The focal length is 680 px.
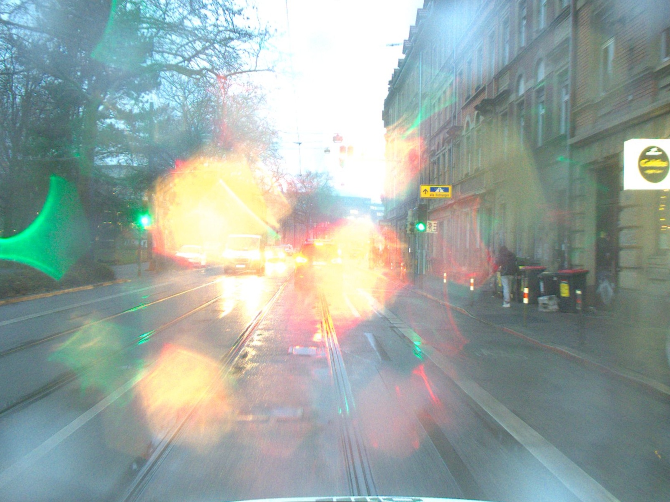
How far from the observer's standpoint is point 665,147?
12.9 m

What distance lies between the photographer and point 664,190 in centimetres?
1439

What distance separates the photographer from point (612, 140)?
15956 mm

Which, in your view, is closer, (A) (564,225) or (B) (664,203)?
(B) (664,203)

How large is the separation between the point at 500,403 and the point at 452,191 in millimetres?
22204

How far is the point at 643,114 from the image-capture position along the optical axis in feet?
47.0

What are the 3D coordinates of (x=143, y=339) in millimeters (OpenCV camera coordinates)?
(-3083, 1346, 10859)

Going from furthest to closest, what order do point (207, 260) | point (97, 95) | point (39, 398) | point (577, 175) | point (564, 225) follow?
point (207, 260) > point (97, 95) > point (564, 225) > point (577, 175) > point (39, 398)

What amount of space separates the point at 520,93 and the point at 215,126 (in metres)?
28.5

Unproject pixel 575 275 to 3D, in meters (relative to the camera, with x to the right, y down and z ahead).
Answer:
(6.00, 0.58, 16.89)

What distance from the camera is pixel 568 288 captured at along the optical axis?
17.0 metres

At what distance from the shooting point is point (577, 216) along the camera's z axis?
17.9 meters

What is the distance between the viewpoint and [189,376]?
7934mm

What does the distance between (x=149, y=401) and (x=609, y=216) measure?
13722 mm

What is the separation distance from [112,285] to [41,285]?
17.4 feet

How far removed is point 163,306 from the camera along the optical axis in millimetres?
16600

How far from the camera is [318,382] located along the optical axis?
7888 millimetres

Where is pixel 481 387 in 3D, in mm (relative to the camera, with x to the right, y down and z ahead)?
(1695, 1506, 7852)

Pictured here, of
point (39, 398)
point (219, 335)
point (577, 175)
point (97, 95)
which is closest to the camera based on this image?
point (39, 398)

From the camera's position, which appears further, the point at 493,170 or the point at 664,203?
the point at 493,170

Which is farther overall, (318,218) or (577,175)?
(318,218)

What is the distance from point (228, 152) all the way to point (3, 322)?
39.2m

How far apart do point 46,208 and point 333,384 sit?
1862 inches
